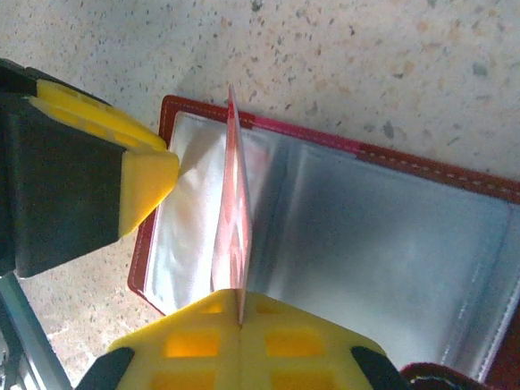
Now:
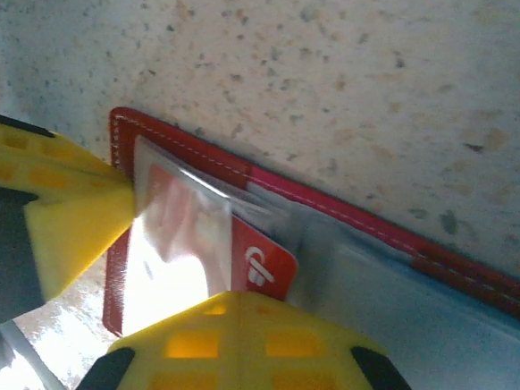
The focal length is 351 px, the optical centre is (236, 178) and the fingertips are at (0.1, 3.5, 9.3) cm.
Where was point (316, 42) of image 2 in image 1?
[304, 28]
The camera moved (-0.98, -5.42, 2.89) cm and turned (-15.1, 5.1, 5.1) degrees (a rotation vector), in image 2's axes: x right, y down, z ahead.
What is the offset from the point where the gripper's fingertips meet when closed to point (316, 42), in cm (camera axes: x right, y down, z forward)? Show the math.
Same point in image 1: (304, 28)
Lens distortion: small
Without the rotation = (304, 28) rotated by (15.1, -5.1, -5.1) degrees = (261, -101)
Disparity in y = -101 - 42 = -143 px
Pixels from centre = -101 - 178 = -279 px
Depth = (focal length * move down - pixels from centre * move ahead) / disparity = (351 * (-5.42) - (-279) * 2.89) / (-143) = (-1902.42 - (-806.31)) / (-143) = -1096.11 / (-143) = 7.7 cm
Right of the camera = (x - centre x) * depth / focal length = (316 - 236) * 7.7 / 351 = 1.8 cm
Down from the camera = (y - centre y) * depth / focal length = (42 - 178) * 7.7 / 351 = -3.0 cm
Offset = (right, down, depth) - fingertips = (1.8, -3.0, 7.7) - (0.1, 3.5, 9.3) = (1.7, -6.5, -1.6) cm
If I closed now, would that point be between the fingertips? no
